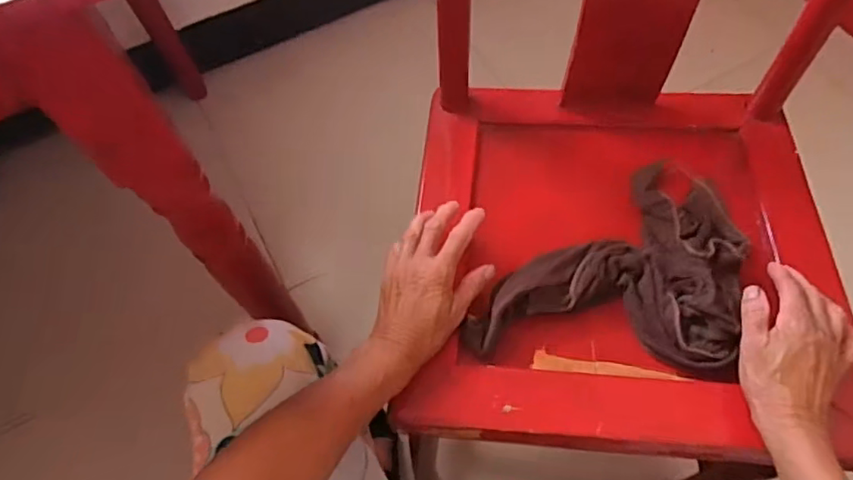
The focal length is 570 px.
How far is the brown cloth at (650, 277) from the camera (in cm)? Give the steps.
Endpoints: (459, 327), (740, 327)
Real size ≈ 27.2 cm
Size in the image = 740 − 459 = 281 px
Depth = focal length × real size / size in the image = 570 × 27.2 / 281 = 55.2 cm
